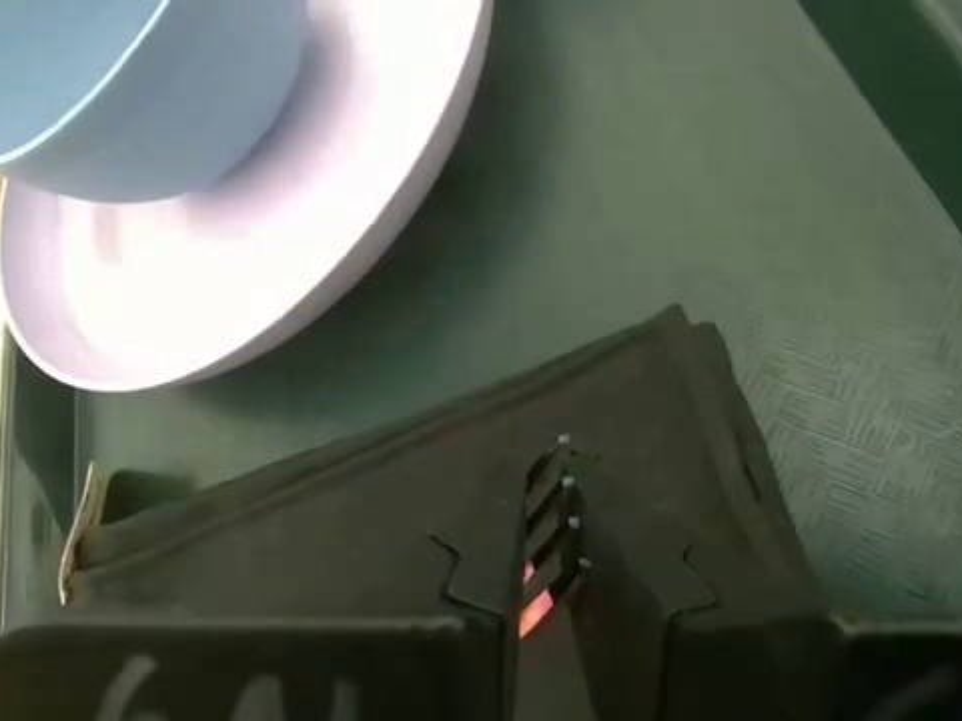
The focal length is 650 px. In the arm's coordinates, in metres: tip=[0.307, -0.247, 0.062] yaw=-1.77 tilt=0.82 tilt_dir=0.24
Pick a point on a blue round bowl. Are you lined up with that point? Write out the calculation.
Blue round bowl: pixel (117, 97)
Where the gripper would land if it went straight down: (629, 522)
Gap right in the picture ≈ -0.119 m
Gap up in the picture ≈ 0.115 m
Picture right, in the arm's axes = (cos(yaw), sin(yaw)) = (cos(-1.77), sin(-1.77)) = (-0.198, -0.980)
Picture up, in the arm's axes = (-sin(yaw), cos(yaw)) = (0.980, -0.198)
Move = gap right · picture right + gap up · picture up = -0.119 · (-0.198, -0.980) + 0.115 · (0.980, -0.198) = (0.136, 0.094) m
Target = tip + move = (0.307, -0.247) + (0.136, 0.094) = (0.443, -0.153) m
Length of the move = √(0.136² + 0.094²) = 0.165 m
Lined up (within 0.02 m)? 0.165 ≥ 0.02, so no
